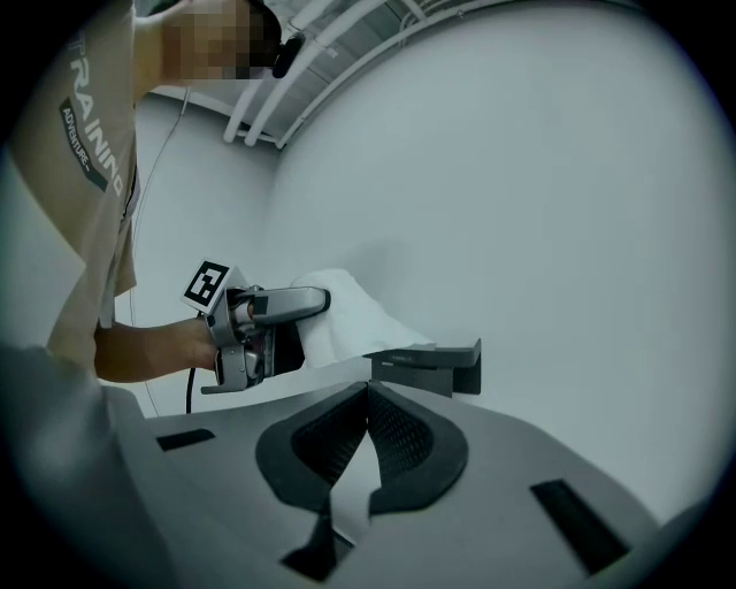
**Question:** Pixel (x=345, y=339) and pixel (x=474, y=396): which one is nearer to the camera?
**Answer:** pixel (x=345, y=339)

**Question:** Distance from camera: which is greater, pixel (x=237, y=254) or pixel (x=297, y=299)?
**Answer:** pixel (x=237, y=254)

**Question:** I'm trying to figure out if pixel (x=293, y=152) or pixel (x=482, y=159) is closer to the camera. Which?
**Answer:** pixel (x=482, y=159)

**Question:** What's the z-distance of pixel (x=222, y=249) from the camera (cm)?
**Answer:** 85.0 centimetres

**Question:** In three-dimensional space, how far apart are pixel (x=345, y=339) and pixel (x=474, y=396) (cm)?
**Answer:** 25.4 centimetres

